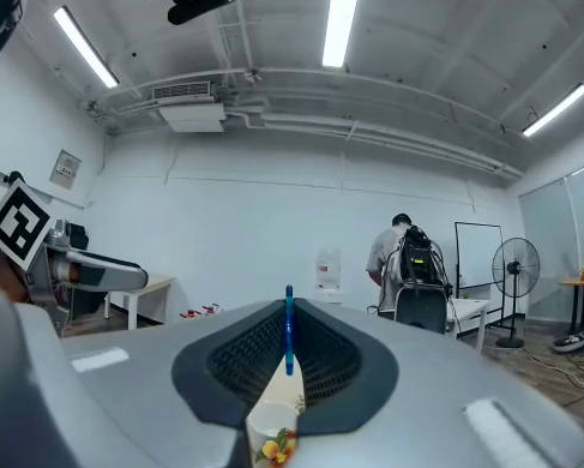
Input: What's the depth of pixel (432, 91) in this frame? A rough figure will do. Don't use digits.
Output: one hundred eighty-seven centimetres
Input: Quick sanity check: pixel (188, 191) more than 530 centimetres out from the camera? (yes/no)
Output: no
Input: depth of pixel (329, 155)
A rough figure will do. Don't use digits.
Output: two hundred forty-two centimetres
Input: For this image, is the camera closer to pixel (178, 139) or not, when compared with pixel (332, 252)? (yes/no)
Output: no
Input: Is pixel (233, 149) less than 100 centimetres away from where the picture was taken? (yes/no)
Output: no
